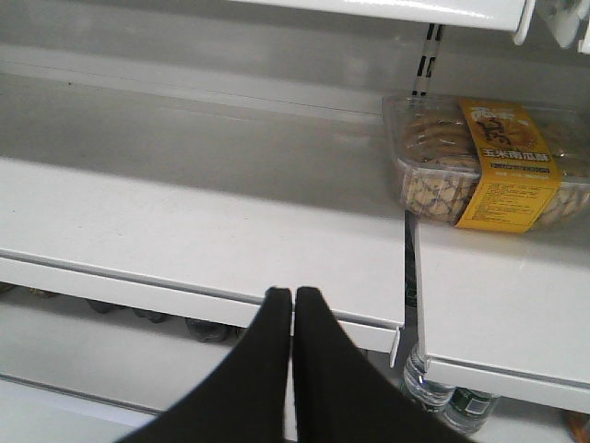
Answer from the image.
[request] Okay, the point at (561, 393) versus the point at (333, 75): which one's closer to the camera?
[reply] point at (561, 393)
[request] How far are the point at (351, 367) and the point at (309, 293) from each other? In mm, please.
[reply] 35
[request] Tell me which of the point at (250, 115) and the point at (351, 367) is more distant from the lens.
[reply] point at (250, 115)
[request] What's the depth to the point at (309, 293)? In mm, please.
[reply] 114
